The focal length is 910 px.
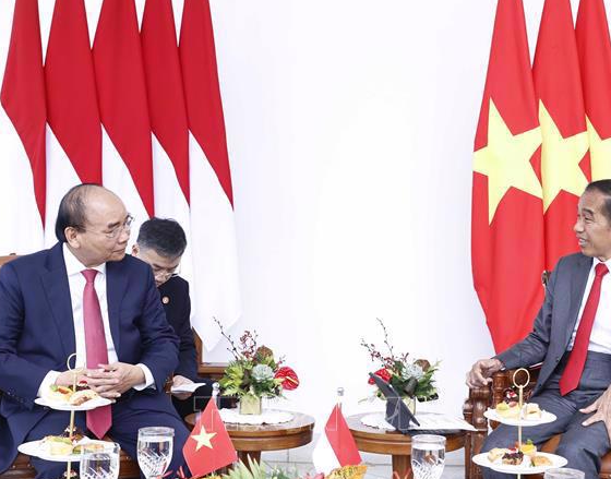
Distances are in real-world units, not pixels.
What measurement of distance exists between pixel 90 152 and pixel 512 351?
2.30 metres

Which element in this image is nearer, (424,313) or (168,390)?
(168,390)

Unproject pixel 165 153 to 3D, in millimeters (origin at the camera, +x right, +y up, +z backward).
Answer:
(-719, 442, -4697)

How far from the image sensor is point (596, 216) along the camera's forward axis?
3432mm

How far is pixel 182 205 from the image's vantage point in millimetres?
4722

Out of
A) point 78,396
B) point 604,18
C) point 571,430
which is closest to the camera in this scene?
point 78,396

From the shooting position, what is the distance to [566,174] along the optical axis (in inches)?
176

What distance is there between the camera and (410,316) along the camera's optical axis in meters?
5.03

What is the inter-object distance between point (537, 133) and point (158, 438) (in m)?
2.92

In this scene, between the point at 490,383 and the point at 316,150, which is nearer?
the point at 490,383

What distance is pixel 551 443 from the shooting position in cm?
324

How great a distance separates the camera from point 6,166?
5.20m

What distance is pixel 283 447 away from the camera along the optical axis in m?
3.39

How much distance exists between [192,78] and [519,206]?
1793 mm

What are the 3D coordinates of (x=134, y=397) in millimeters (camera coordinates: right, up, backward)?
(-606, -561, -3266)

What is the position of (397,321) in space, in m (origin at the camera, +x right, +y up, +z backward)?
(0.51, -0.45, -5.04)

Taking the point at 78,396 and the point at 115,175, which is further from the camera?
the point at 115,175

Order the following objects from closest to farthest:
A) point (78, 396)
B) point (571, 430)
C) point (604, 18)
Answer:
point (78, 396)
point (571, 430)
point (604, 18)

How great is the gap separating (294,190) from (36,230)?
141cm

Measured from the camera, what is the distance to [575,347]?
3503 mm

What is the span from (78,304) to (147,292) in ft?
0.85

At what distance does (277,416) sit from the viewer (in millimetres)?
3598

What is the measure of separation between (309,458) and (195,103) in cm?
207
